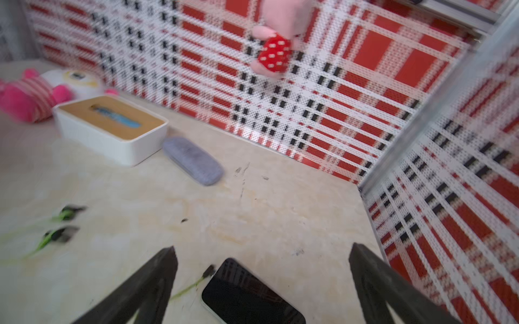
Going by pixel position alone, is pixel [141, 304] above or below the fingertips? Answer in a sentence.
In the camera image, pixel [141, 304] is below the fingertips.

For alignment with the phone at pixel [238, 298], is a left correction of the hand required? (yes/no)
Yes

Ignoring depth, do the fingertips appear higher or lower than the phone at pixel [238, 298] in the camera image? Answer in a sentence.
The fingertips are higher in the camera image.

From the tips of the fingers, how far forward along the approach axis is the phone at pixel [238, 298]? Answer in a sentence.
Moving straight along its axis, the tool tip reaches the level of the phone at pixel [238, 298] after 87 mm.

